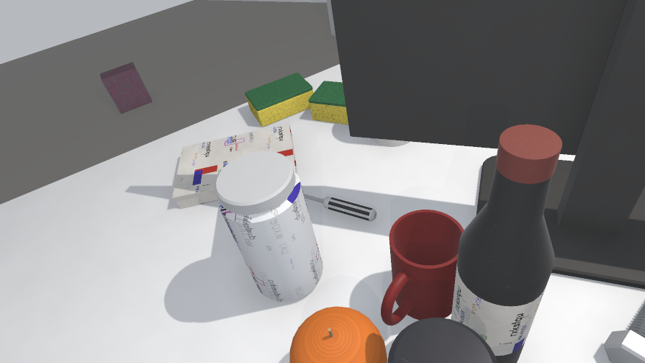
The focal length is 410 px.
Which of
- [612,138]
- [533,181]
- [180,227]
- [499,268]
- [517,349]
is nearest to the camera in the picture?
[533,181]

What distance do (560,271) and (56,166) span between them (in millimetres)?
2733

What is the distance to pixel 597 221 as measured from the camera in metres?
0.41

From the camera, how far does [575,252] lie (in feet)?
1.34

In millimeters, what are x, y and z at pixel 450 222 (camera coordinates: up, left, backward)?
(-38, -116, -370)

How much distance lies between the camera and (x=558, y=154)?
0.678 ft

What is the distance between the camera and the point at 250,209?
1.102ft

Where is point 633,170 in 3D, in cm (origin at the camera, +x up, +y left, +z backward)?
(1.0, -27.6, -36.1)

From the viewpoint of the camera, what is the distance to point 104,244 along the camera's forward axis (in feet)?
1.78

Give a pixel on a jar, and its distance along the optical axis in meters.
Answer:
(271, 224), 0.347 meters

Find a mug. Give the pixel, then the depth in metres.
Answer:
(423, 281), 0.348 metres

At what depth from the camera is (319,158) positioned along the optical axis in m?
0.60

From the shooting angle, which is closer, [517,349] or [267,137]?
[517,349]

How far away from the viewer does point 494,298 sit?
0.27 metres

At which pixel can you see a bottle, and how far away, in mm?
[509,244], 245 mm

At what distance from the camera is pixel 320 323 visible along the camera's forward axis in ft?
1.08

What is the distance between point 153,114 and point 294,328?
102.52 inches

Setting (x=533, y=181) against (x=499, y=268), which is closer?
(x=533, y=181)

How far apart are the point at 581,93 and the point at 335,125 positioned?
0.36m

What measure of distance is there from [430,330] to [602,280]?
0.780ft

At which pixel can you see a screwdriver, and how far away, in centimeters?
[345, 207], 49.9 centimeters
